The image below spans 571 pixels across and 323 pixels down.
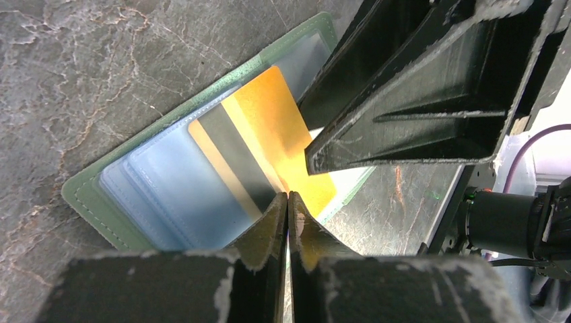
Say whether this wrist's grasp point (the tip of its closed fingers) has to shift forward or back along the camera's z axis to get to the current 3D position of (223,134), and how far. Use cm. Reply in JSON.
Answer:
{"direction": "back", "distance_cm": 2.0}

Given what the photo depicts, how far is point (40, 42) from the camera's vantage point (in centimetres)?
9.6

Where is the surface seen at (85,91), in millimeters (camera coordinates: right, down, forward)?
(-74, -25, 104)

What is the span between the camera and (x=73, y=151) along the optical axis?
10.2cm

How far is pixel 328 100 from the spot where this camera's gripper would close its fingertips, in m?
0.055

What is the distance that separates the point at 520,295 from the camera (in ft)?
1.700

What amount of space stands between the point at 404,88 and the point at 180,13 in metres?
0.099

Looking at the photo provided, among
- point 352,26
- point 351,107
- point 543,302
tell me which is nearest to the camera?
point 351,107

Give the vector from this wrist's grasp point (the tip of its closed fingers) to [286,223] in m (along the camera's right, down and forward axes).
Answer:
(0.001, 0.005, -0.037)

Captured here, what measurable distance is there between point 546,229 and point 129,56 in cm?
33.4

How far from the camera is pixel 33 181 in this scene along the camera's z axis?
0.096 m

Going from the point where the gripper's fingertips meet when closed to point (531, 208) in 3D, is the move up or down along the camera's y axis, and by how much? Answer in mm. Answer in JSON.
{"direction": "down", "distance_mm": 25}

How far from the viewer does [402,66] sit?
107 mm

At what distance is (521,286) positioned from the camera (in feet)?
1.689

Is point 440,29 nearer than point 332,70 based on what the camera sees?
Yes

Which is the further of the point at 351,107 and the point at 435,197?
the point at 435,197

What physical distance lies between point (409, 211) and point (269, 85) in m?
0.183

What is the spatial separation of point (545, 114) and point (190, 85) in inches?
23.81

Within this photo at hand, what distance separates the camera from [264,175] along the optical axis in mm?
144

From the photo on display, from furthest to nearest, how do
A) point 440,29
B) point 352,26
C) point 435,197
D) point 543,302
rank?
point 543,302 → point 435,197 → point 352,26 → point 440,29

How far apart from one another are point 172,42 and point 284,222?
0.088 meters

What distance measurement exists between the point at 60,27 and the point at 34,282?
0.087 m

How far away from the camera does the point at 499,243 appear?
28.4 centimetres

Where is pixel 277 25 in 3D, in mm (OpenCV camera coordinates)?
(-7, -75, 157)

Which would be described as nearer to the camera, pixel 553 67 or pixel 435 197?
pixel 553 67

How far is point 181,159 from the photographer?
0.119 meters

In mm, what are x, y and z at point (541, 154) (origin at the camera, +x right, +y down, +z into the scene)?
(481, -16, 553)
